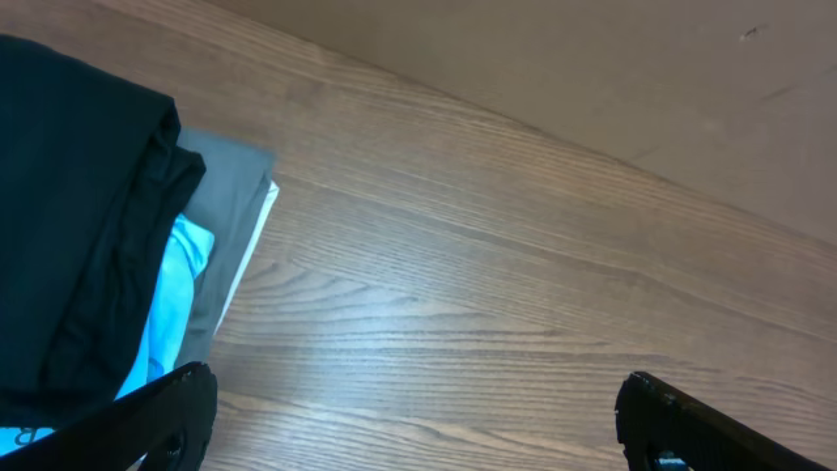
| the black fabric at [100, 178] horizontal side vs hand | Left |
| the black fabric depth | 0.235 meters |
